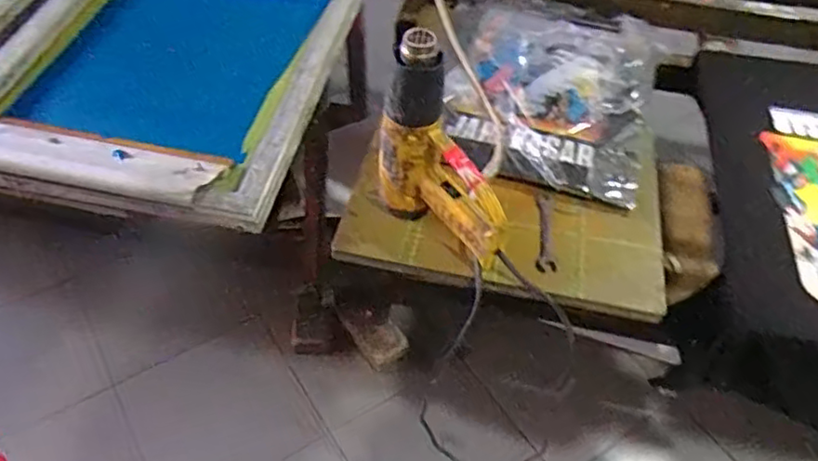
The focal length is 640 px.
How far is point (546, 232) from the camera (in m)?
0.805
